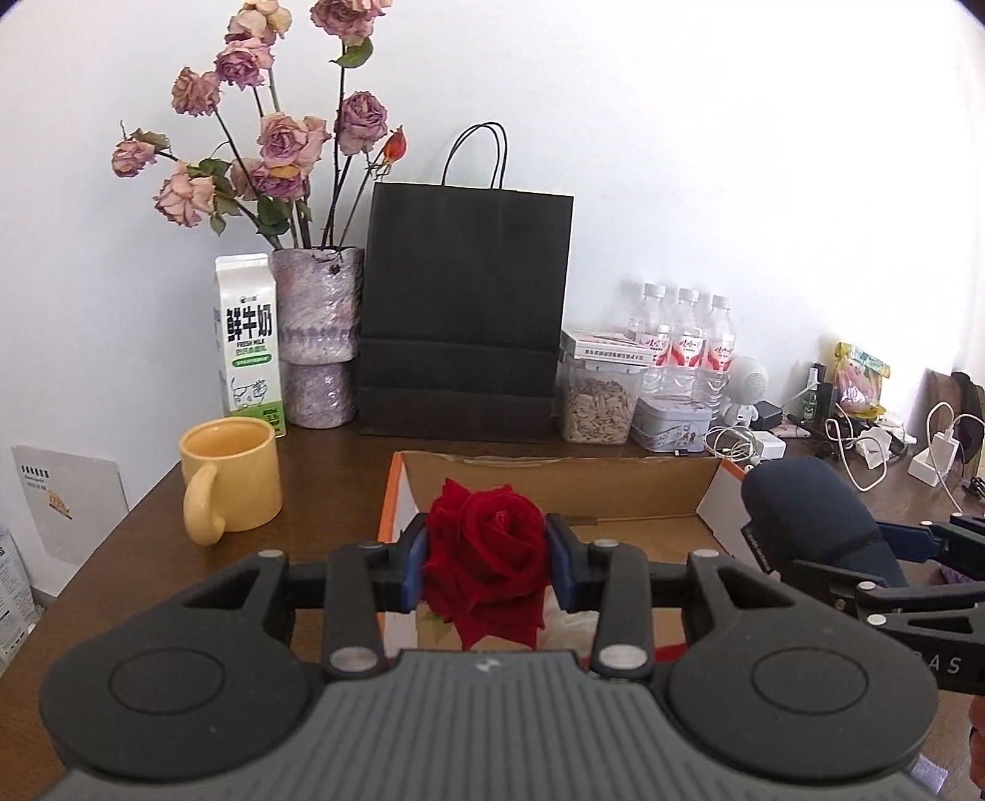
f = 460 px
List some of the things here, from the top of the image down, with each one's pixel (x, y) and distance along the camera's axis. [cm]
- dried pink rose: [240, 64], 30.5 cm
- dried pink rose: [193, 94], 35.4 cm
- dried pink rose: [361, 122], 40.3 cm
- dried pink rose: [284, 140], 37.8 cm
- dried pink rose: [239, 178], 48.5 cm
- dried pink rose: [285, 182], 41.6 cm
- dried pink rose: [181, 198], 37.3 cm
- black paper bag: [464, 288], 55.6 cm
- flower vase: [319, 292], 52.7 cm
- milk carton: [245, 325], 48.6 cm
- clear plastic bottle: [649, 326], 67.7 cm
- clear plastic bottle: [720, 333], 67.9 cm
- clear plastic bottle: [687, 339], 66.8 cm
- clear plastic food container: [598, 400], 60.6 cm
- yellow mug: [230, 466], 33.8 cm
- open cardboard box: [668, 508], 44.4 cm

